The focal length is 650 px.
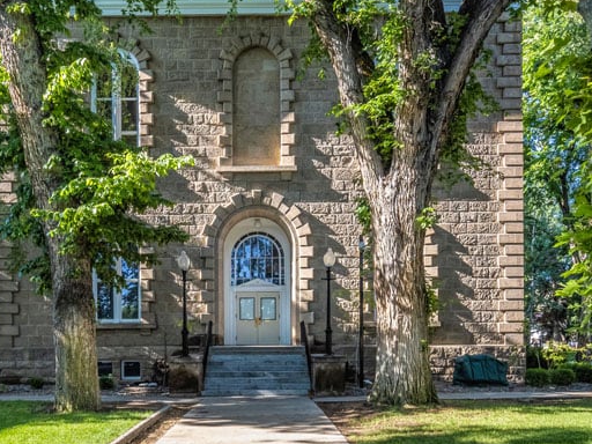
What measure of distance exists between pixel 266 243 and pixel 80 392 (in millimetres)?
8492

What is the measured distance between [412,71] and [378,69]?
2.40 feet

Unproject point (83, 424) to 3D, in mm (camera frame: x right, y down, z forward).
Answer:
(-3317, 3164, 10060)

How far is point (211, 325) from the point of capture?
57.6 ft

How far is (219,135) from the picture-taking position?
18.0 m

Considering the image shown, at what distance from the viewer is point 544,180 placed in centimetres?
2643

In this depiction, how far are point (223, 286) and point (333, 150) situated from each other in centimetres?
496

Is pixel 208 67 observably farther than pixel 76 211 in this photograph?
Yes

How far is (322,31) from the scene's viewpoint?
39.8ft

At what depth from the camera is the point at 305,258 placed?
58.8 feet

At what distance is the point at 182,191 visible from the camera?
17.9 meters

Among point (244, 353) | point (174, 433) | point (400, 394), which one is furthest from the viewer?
point (244, 353)

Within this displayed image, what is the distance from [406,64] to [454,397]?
768 centimetres

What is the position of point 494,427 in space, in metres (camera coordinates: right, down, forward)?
(2.96, 3.08, 10.09)

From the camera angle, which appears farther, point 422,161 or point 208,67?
point 208,67

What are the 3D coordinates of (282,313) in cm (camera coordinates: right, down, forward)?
(-41, 264, 1885)

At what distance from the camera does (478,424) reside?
1025 cm

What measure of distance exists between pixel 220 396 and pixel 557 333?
90.0 ft

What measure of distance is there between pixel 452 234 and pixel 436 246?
618mm

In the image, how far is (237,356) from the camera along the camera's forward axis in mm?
17031

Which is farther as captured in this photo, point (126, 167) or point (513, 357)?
point (513, 357)

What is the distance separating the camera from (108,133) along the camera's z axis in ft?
40.2

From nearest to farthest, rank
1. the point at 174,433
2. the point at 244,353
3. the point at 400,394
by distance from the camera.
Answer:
the point at 174,433
the point at 400,394
the point at 244,353
